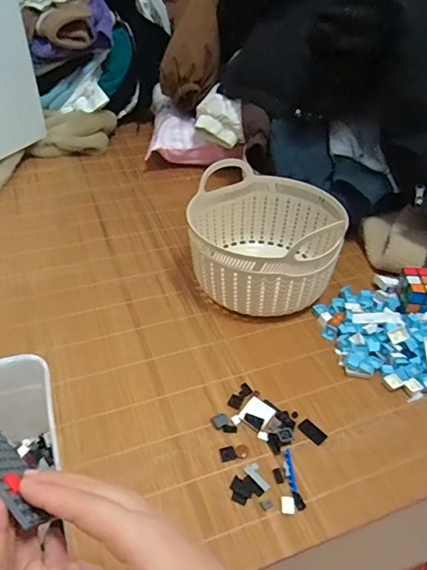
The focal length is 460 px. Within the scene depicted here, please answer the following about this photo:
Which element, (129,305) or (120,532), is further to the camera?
(129,305)

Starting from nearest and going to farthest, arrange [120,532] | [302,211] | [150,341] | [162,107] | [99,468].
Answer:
[120,532] < [99,468] < [150,341] < [302,211] < [162,107]

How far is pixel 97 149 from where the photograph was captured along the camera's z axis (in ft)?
3.51

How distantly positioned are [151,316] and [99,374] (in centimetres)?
12.2

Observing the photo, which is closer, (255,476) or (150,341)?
(255,476)

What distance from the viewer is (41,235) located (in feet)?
2.65

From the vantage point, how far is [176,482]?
47.7 centimetres

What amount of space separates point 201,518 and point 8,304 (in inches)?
16.30

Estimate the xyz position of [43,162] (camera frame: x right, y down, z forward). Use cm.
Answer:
(-38.6, -27.7, 104.1)

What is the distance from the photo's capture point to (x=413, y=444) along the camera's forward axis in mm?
522

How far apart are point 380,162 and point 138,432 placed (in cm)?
56.3

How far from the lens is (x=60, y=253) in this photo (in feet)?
2.54

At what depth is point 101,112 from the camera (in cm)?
107.6

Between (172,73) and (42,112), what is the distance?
31.9 cm

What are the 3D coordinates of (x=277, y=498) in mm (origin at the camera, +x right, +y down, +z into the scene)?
(65, 216, 463)

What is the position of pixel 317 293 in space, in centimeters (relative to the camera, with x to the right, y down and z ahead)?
(14.6, 1.2, 64.2)

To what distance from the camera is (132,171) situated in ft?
3.31

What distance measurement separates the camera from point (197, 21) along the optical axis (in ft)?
3.10

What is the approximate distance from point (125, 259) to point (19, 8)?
1.943 ft

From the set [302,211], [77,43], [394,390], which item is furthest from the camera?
[77,43]

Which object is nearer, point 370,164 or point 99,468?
point 99,468

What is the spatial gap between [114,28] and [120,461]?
3.216 feet

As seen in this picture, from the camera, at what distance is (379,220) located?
0.80 metres
